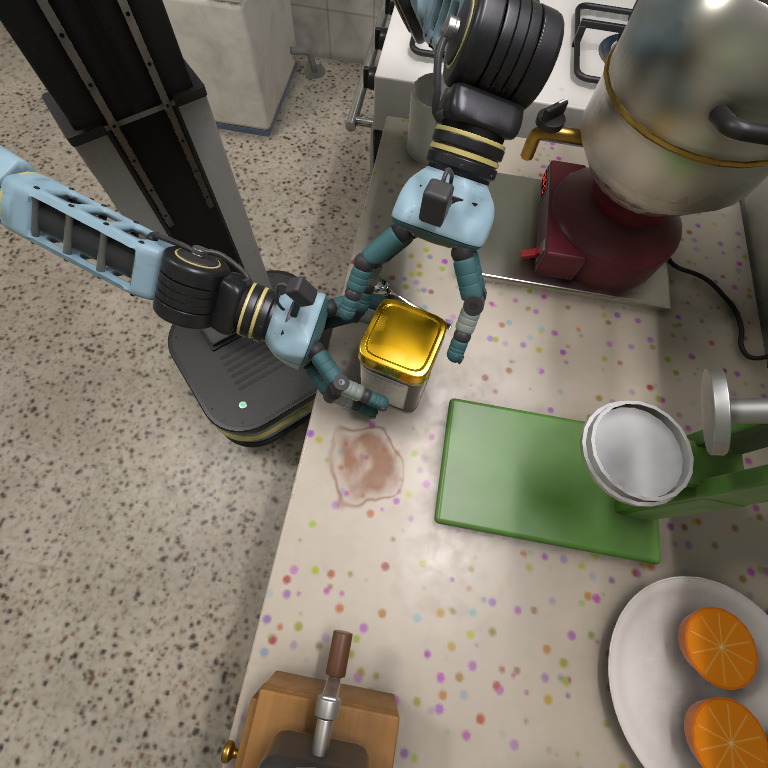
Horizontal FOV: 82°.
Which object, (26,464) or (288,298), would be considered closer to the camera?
(288,298)

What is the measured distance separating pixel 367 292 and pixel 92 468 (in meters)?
1.303

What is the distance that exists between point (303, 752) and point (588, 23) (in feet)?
3.453

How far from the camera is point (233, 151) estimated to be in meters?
1.848

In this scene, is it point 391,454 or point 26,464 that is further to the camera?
point 26,464

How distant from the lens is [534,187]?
2.200ft

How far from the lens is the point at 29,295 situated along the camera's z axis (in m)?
1.553

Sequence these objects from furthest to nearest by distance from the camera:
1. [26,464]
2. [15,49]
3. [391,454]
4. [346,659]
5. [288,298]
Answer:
1. [15,49]
2. [26,464]
3. [391,454]
4. [288,298]
5. [346,659]

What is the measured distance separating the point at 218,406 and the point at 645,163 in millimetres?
1057

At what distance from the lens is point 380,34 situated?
2.739 ft

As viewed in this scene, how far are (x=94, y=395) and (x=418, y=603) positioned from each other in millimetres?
1386

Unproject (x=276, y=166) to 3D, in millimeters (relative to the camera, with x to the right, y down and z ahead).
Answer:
(-447, -905, 1826)

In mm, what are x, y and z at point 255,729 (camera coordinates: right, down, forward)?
(-105, 283, 359)

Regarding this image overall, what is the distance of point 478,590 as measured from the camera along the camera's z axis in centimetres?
46.8

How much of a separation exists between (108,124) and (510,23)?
24.33 inches

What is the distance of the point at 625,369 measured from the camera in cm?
57.4

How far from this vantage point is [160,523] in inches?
50.71

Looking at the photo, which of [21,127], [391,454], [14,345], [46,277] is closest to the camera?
[391,454]

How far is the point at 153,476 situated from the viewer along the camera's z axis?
4.388 ft

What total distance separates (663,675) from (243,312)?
0.560m

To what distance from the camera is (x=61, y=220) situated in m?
0.449

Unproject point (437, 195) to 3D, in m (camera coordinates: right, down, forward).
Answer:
(0.036, -0.125, 0.291)

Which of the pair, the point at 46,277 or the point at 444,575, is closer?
the point at 444,575
